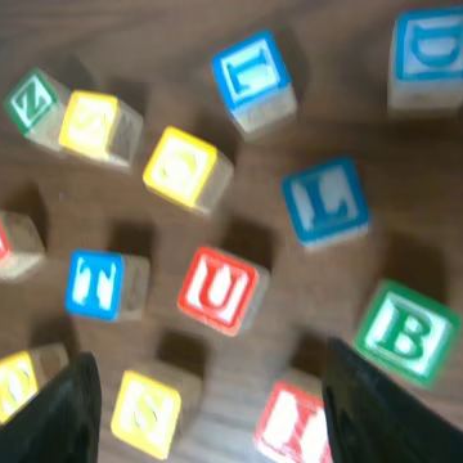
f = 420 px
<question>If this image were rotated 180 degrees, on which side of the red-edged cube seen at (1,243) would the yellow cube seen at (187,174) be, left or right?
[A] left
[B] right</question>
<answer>[A] left</answer>
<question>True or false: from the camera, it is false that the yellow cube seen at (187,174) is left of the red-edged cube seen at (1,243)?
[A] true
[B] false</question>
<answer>[A] true</answer>
